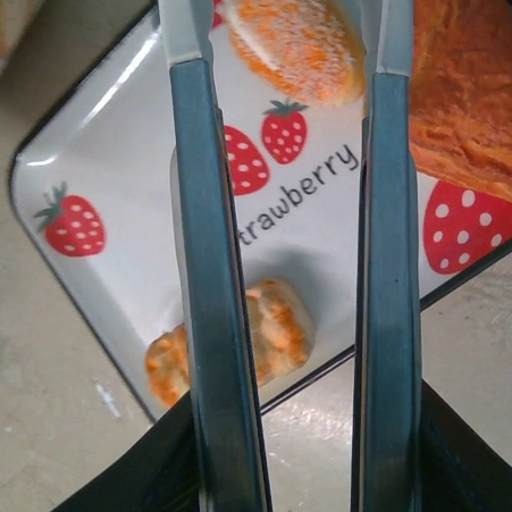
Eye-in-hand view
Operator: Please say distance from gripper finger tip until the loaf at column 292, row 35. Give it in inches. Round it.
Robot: Approx. 8 inches
